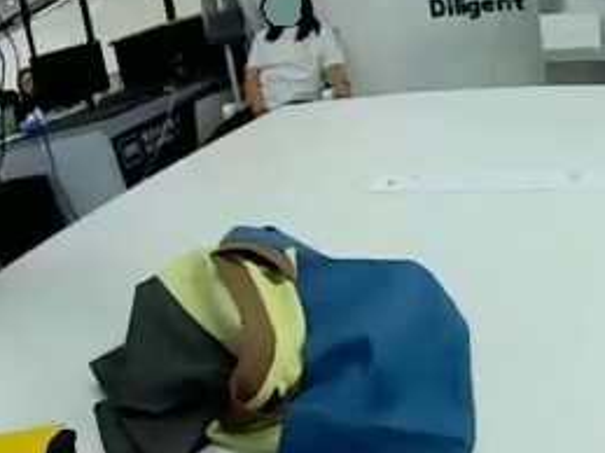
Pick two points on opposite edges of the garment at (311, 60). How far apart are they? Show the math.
Real span ≈ 41.0 cm
Edges: (259, 72), (341, 54)
Span in pixels = √((341 − 259)² + (72 − 54)²) = 84 px
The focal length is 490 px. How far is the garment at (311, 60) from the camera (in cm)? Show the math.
Depth = focal length × real span ÷ span in pixels = 490 × 41.0 ÷ 84 = 239.2 cm
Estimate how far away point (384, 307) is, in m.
0.312
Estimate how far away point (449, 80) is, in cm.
261.9
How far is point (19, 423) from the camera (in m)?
0.302
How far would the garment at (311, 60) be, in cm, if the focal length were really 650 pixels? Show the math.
Depth = focal length × real span ÷ span in pixels = 650 × 41.0 ÷ 84 = 317.3 cm
